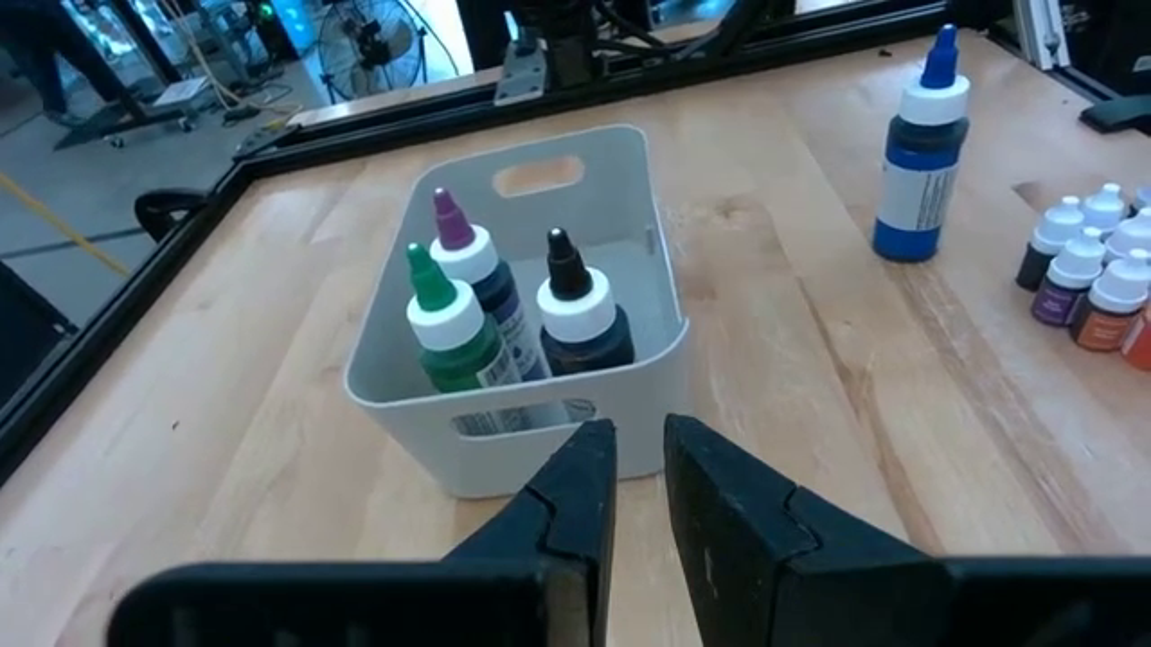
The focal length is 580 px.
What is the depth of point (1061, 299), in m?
0.26
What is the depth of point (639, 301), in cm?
34.4
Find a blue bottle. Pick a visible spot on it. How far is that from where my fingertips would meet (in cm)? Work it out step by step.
Where the fingertips would meet: at (634, 431), depth ≈ 11.0 cm
Blue bottle: at (928, 124), depth ≈ 27.1 cm
Ahead = object depth - fingertip depth = 27.1 - 11.0 = 16.1 cm
Right of the fingertips ≈ 15.4 cm
Down from the fingertips ≈ -11.5 cm
Straight-line distance = sqrt(ahead^2 + right^2 + down^2) = sqrt(16.1^2 + 15.4^2 + (-11.5)^2) = 25.1 cm
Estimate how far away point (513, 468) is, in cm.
25.0
